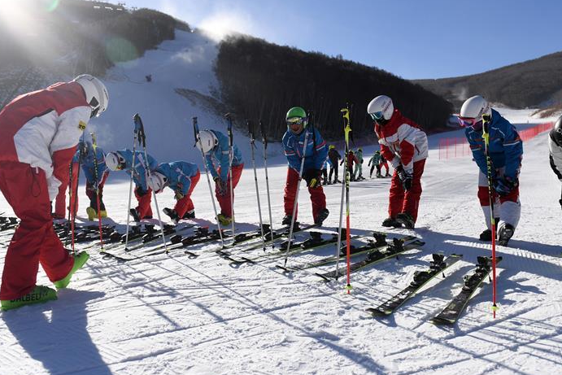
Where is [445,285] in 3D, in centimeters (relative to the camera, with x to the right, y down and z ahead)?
(141, 84, 330)

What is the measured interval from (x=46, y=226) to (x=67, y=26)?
160 ft

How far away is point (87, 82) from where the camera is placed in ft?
13.1

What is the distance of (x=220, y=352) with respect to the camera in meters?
2.34

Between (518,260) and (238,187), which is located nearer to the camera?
(518,260)

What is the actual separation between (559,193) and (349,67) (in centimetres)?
5152

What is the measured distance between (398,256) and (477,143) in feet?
6.44

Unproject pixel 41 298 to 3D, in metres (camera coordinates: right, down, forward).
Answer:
(-1.94, 0.91, 3.30)

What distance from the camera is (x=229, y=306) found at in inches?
120

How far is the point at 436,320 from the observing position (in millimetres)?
2573

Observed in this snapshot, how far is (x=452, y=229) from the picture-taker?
5.69 metres

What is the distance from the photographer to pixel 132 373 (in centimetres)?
217

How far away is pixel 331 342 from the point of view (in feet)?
7.90

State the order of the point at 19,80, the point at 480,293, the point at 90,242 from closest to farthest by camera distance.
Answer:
the point at 480,293 → the point at 90,242 → the point at 19,80

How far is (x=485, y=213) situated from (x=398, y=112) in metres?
1.97

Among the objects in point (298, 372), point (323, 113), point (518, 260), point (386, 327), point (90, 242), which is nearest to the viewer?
point (298, 372)

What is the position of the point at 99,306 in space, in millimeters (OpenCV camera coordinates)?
(-1435, 943, 3201)

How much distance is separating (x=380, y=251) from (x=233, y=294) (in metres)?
1.80

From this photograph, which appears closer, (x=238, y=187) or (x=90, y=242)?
(x=90, y=242)

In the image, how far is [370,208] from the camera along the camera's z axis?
8269 millimetres

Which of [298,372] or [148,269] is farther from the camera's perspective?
[148,269]

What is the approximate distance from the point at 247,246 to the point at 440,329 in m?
2.91

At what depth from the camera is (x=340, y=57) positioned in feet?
199
